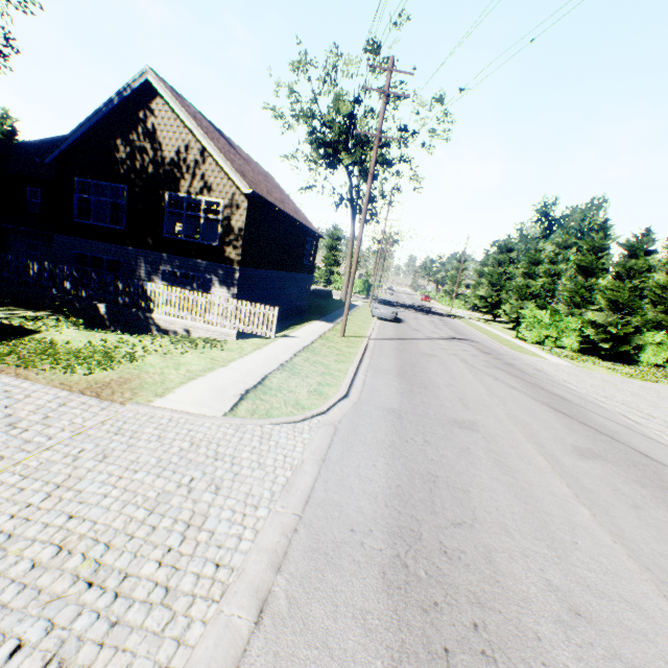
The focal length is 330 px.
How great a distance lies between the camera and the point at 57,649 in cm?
240

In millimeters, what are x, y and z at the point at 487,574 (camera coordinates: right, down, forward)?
(1737, 2714, 3768)

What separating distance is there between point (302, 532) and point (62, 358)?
7.18 m

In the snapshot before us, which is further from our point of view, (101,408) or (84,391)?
(84,391)

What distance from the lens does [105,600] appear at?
9.11ft

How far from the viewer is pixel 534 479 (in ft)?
19.8

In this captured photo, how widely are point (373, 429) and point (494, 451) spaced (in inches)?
100

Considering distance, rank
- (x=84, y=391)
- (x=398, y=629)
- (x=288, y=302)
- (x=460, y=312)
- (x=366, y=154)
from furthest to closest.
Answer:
(x=460, y=312) → (x=366, y=154) → (x=288, y=302) → (x=84, y=391) → (x=398, y=629)

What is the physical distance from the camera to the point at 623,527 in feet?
16.7

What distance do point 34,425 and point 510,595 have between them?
675 cm

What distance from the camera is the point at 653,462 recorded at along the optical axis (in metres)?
7.77

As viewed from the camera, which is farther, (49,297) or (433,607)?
(49,297)

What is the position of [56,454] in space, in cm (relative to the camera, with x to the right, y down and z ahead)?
(-373, 162, 450)

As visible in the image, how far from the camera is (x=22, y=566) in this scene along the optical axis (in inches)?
115

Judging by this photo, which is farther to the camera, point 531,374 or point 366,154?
point 366,154

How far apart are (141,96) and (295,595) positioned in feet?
65.4

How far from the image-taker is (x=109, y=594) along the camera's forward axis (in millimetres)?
2830

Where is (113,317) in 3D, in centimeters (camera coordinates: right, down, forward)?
(-949, -70, 1435)

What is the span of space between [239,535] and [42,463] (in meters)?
2.81

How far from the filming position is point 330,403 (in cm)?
765

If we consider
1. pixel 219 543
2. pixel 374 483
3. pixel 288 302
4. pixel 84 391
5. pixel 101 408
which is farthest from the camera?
pixel 288 302

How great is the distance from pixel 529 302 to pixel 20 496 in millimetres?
42034

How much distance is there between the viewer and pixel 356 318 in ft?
77.7
